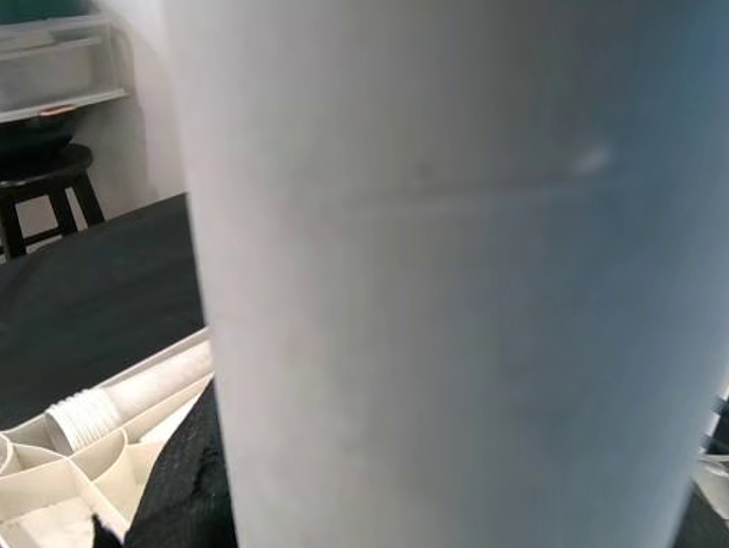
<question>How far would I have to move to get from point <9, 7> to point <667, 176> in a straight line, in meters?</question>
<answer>1.090 meters</answer>
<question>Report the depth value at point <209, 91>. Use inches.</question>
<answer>Close to 2.0 inches.</answer>
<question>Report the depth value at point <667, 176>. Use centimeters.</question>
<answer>I'd estimate 4.7 centimeters.</answer>
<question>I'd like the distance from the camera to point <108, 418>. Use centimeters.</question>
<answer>Estimated at 33.7 centimeters.</answer>
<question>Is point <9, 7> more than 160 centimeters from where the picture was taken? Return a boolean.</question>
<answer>False</answer>
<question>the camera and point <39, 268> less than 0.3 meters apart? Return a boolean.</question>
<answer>False</answer>
